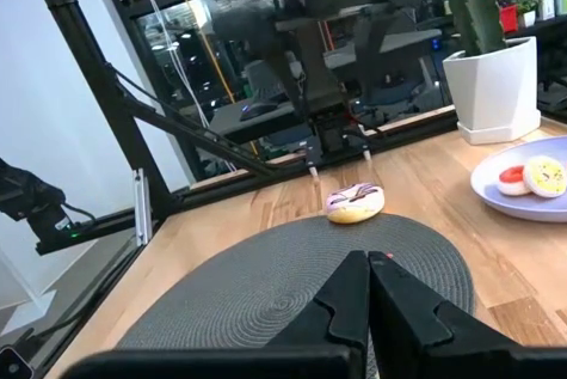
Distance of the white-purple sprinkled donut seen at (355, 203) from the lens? 0.494 meters or so.
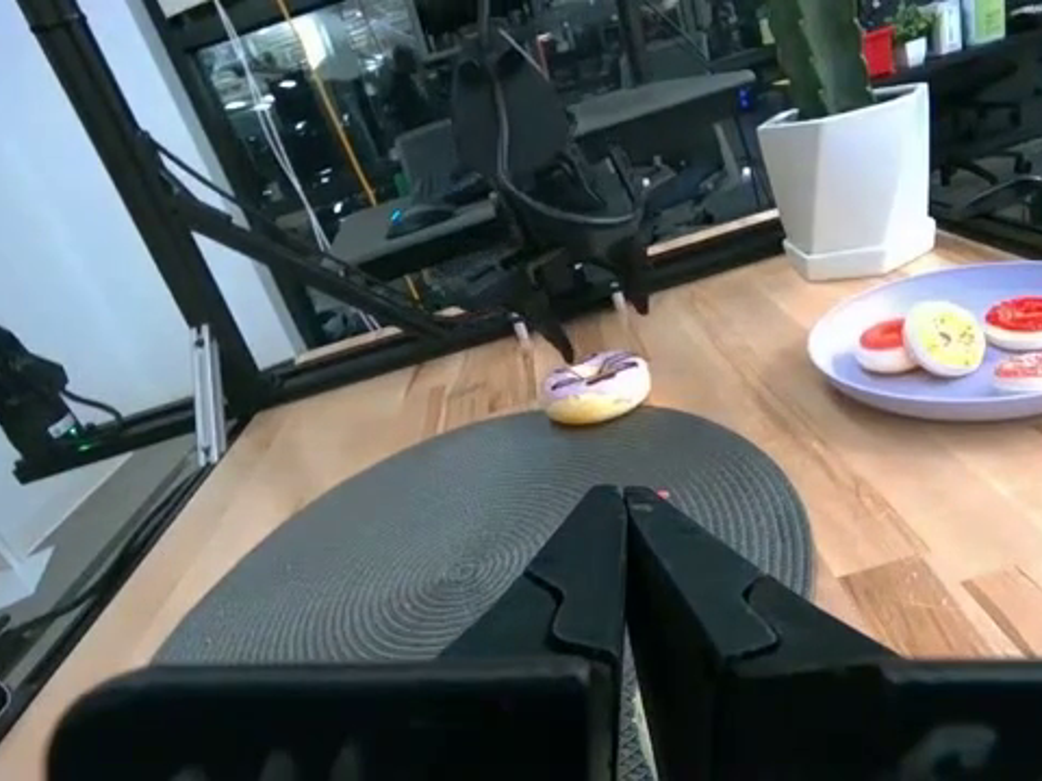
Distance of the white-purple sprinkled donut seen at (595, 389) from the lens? 0.492 meters or so.
